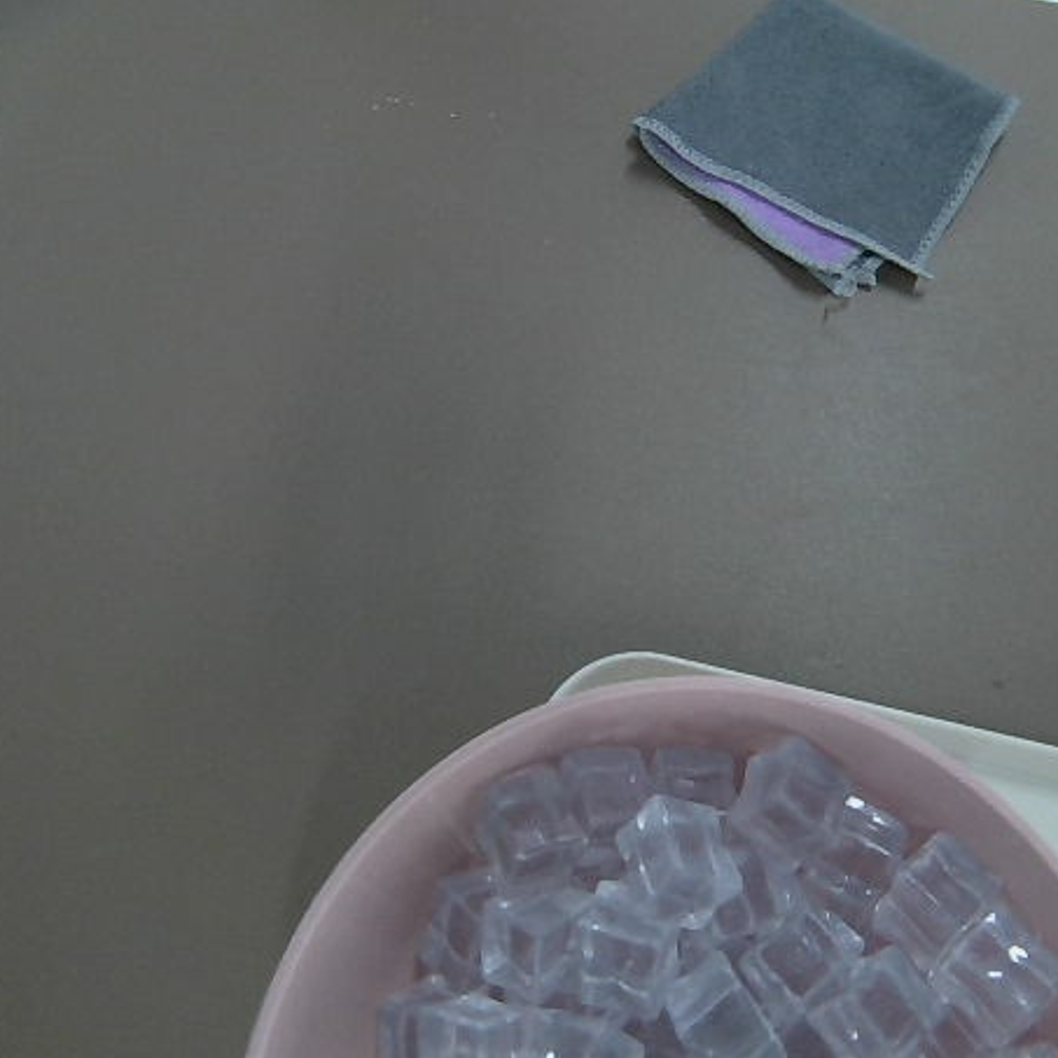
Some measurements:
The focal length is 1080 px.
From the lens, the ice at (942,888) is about 268 mm away.
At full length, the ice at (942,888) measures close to 29 mm.
